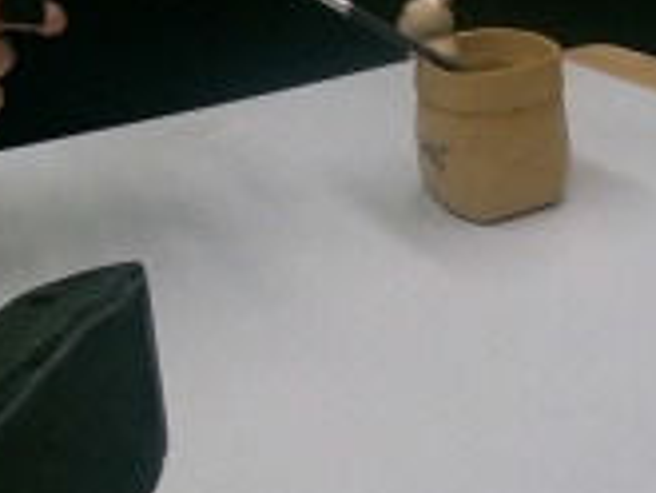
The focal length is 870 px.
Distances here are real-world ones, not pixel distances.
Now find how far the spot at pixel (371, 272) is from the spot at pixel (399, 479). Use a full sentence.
From the spot at pixel (399, 479) to the spot at pixel (371, 272) it is 5.4 in.

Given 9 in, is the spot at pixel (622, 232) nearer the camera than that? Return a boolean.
False

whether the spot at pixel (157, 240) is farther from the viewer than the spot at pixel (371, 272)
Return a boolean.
True

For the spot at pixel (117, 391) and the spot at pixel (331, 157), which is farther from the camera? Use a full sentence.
Of the spot at pixel (117, 391) and the spot at pixel (331, 157), the one sitting further away is the spot at pixel (331, 157).

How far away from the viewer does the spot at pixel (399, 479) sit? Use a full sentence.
The spot at pixel (399, 479) sits 10.7 in from the camera.

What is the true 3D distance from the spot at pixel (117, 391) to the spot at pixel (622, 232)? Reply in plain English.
Straight-line distance, the spot at pixel (117, 391) to the spot at pixel (622, 232): 13.6 in.

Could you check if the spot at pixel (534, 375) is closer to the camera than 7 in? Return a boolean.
False

